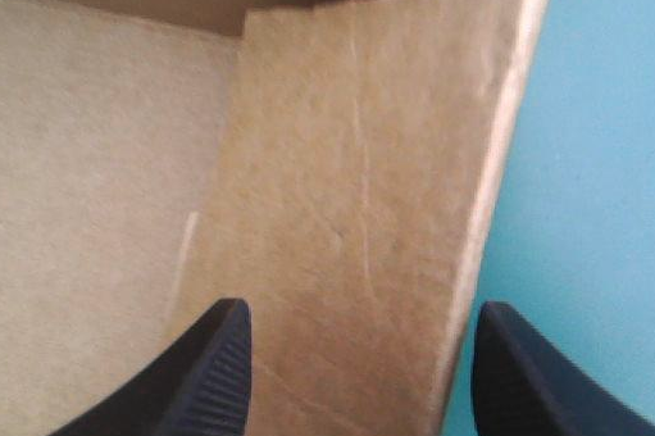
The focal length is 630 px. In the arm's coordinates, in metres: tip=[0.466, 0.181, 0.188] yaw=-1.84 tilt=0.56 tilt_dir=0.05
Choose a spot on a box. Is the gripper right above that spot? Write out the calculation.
Box: at (212, 100)
Going straight down, the gripper lands at: (410, 319)
Offset right in the image ≈ -0.074 m
Offset up in the image ≈ 0.077 m
Image right, in the arm's axes = (cos(yaw), sin(yaw)) = (cos(-1.84), sin(-1.84)) = (-0.266, -0.964)
Image up, in the arm's axes = (-sin(yaw), cos(yaw)) = (0.964, -0.266)
Move = offset right · image right + offset up · image up = -0.074 · (-0.266, -0.964) + 0.077 · (0.964, -0.266) = (0.094, 0.051) m
Goal = tip + move = (0.466, 0.181) + (0.094, 0.051) = (0.560, 0.232) m
Distance to move = √(0.094² + 0.051²) = 0.107 m
Lined up (within 0.02 m)? 0.107 ≥ 0.02, so no
